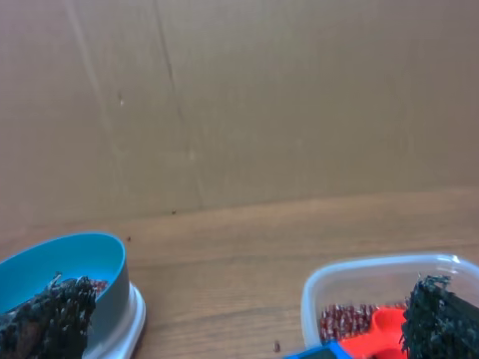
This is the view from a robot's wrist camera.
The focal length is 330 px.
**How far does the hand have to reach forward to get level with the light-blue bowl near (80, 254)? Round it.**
approximately 10 inches

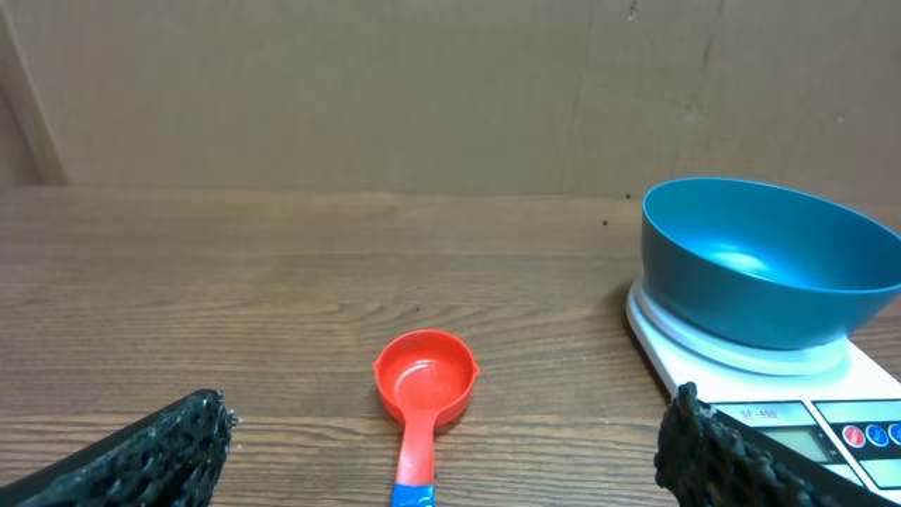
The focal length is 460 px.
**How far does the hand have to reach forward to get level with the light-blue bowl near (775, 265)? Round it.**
approximately 11 inches

